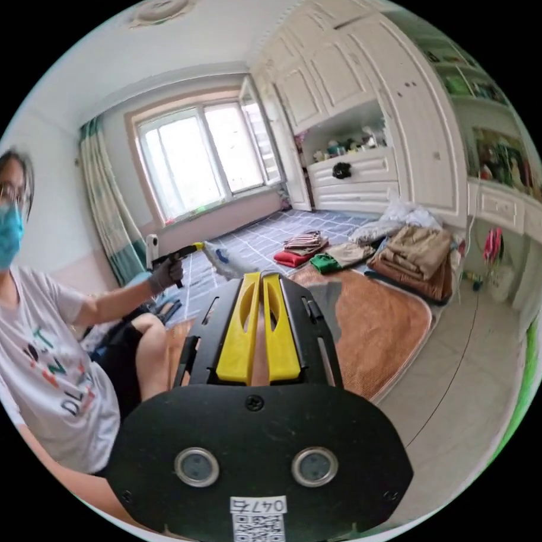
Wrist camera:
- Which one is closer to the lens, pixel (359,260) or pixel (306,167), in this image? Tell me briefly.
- Of pixel (306,167) and pixel (359,260), the one nearer the lens is pixel (359,260).
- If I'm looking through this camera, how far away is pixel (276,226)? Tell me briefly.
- Looking through the camera, pixel (276,226) is about 1.99 metres away.
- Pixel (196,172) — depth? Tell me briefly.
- The camera is separated from pixel (196,172) by 2.21 metres.
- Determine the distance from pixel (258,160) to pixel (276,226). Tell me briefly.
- Measured point to point, pixel (258,160) and pixel (276,226) are 1.38 metres apart.
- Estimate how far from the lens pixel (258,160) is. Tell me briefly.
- The depth of pixel (258,160) is 2.41 metres.
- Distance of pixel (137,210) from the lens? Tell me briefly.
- Along the camera's viewing axis, pixel (137,210) is 1.74 metres out.
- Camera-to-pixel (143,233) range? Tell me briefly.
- From where the picture was taken, pixel (143,233) is about 1.85 metres away.
